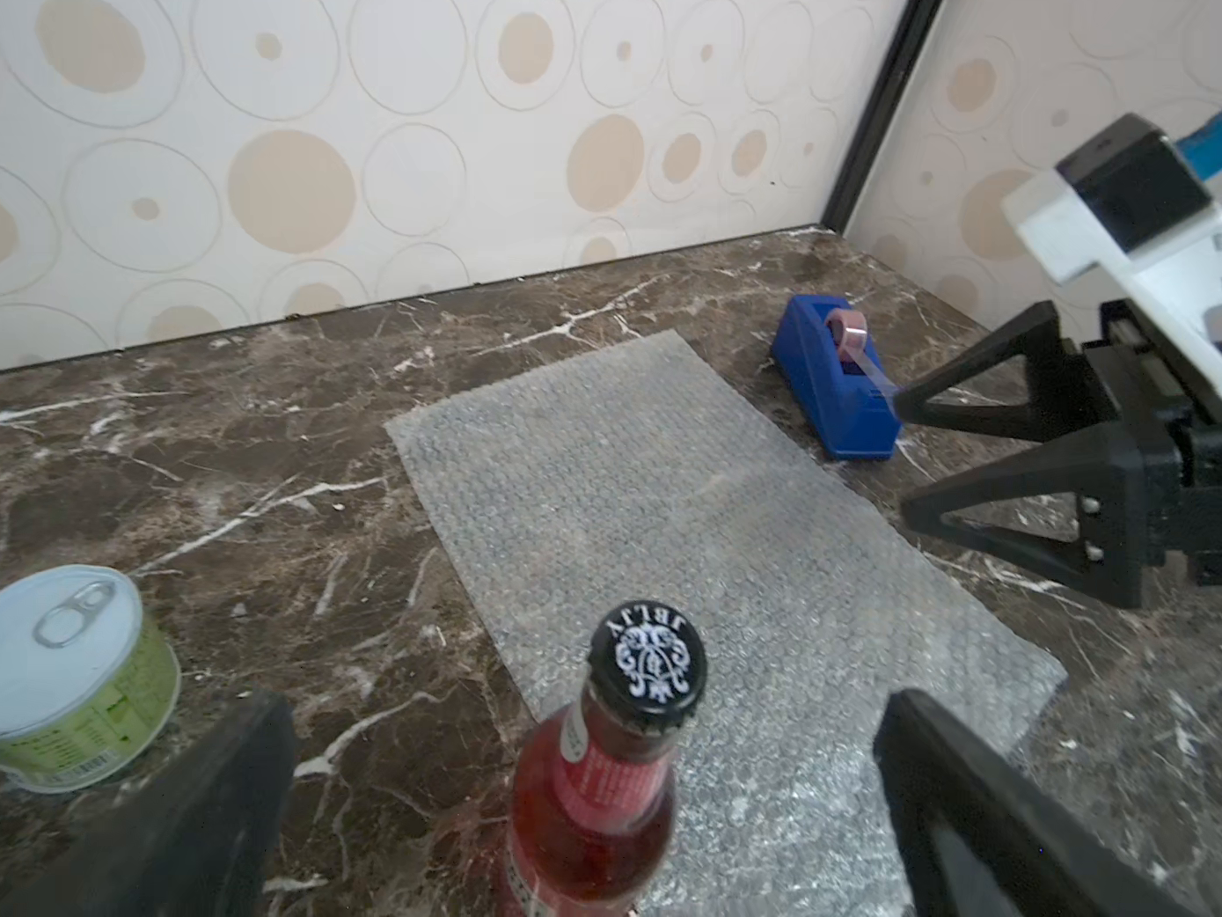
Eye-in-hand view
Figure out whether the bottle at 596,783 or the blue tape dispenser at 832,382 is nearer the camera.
The bottle.
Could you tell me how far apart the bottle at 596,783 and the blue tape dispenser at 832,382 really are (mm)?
Around 429 mm.
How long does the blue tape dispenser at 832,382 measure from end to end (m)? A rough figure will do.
Around 0.16 m.
